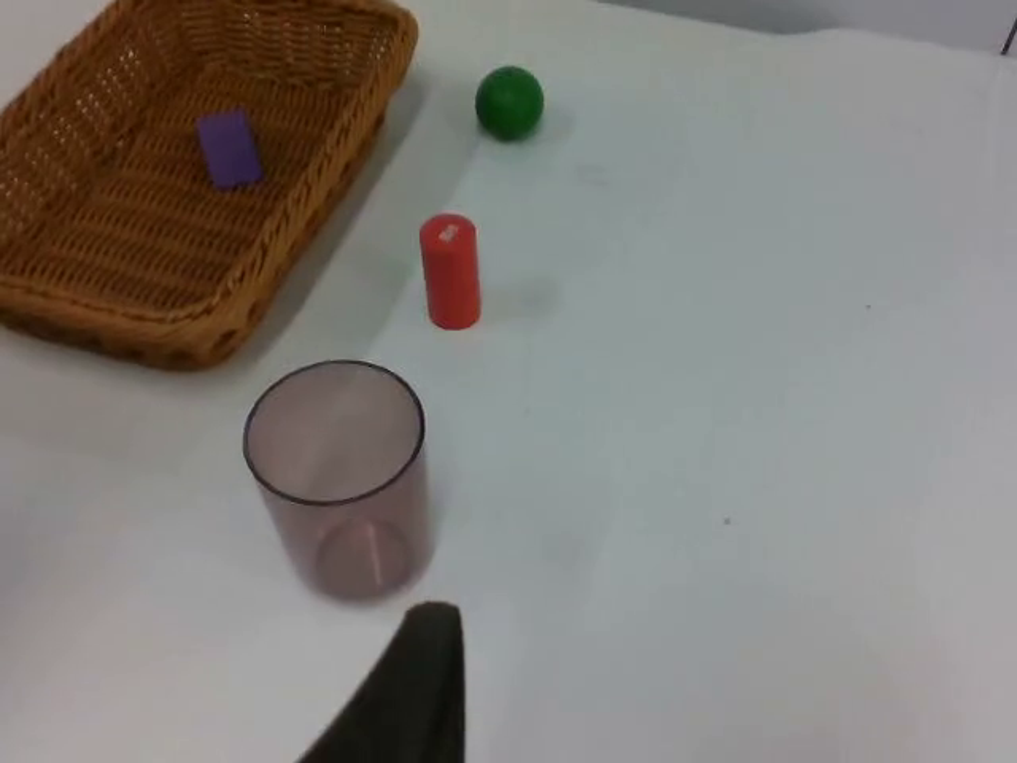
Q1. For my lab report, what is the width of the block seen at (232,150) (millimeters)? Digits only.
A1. 32

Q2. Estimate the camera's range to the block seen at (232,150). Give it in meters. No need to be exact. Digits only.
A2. 0.58

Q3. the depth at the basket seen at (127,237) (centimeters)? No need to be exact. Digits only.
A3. 57

